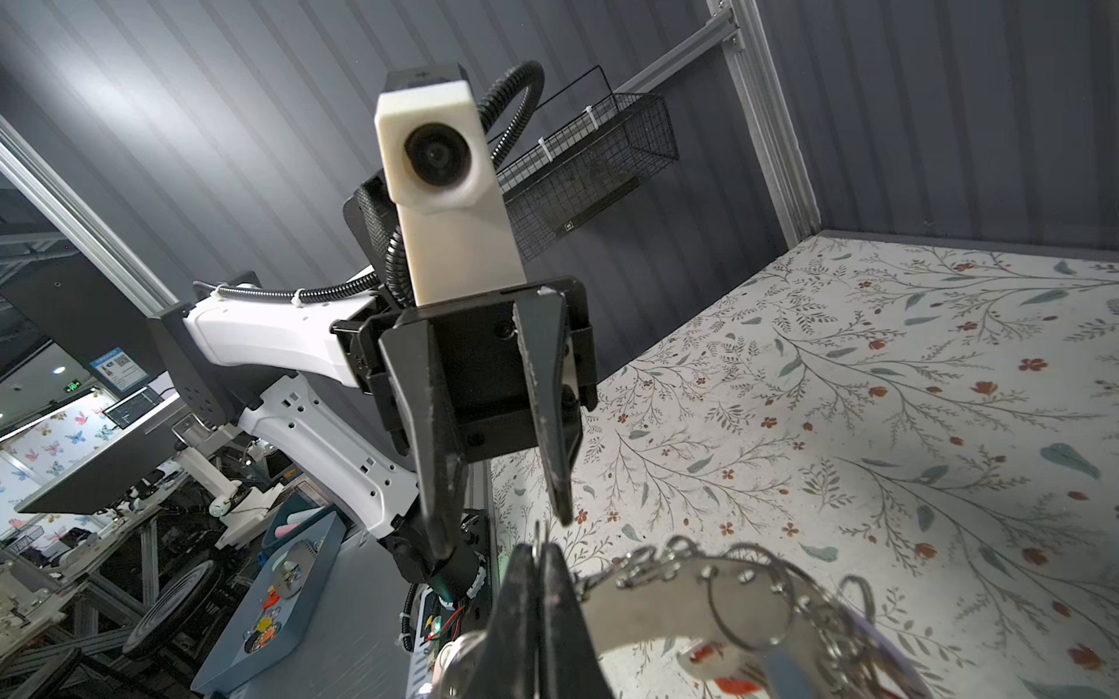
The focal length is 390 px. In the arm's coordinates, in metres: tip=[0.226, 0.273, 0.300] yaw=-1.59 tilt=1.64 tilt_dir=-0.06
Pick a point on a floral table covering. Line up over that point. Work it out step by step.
Floral table covering: at (872, 418)
Spot straight below the gripper: below the image
Gap right in the image ≈ 0.229 m
Gap up in the image ≈ 0.261 m
Image right, in the arm's axes = (cos(yaw), sin(yaw)) = (cos(-1.59), sin(-1.59)) = (-0.019, -1.000)
Image up, in the arm's axes = (-sin(yaw), cos(yaw)) = (1.000, -0.019)
Move = gap right × image right + gap up × image up = 0.229 × (-0.019, -1.000) + 0.261 × (1.000, -0.019) = (0.257, -0.234) m
Goal = tip + move = (0.226, 0.273) + (0.257, -0.234) = (0.483, 0.039) m
Length of the move = √(0.257² + (-0.234)²) = 0.348 m
Lined up to begin with (within 0.02 m)? 0.348 ≥ 0.02, so no
